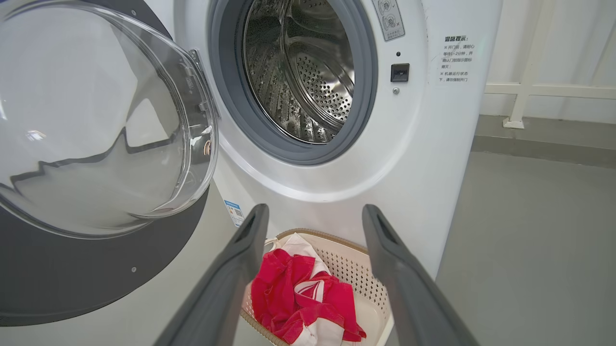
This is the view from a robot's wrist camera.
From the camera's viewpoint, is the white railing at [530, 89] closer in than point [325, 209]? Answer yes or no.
no
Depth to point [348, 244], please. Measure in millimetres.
517 millimetres
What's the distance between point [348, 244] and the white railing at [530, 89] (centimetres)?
104.1 centimetres
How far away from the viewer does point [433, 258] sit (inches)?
16.8 inches
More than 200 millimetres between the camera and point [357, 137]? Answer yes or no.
yes
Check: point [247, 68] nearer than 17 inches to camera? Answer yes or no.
no
